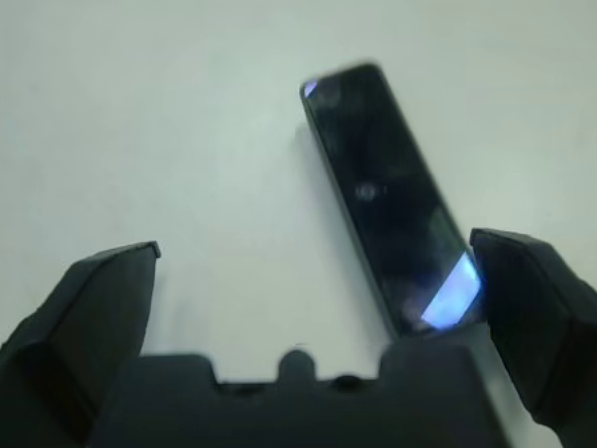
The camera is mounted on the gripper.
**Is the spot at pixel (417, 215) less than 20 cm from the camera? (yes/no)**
yes

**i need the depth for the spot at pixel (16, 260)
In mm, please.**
151 mm

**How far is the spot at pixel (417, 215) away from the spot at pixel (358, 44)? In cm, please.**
9.1 cm

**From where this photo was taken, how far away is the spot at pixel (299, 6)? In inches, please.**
7.3 in

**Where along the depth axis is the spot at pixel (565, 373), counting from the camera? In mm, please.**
75 mm

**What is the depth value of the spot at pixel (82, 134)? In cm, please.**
17.2 cm

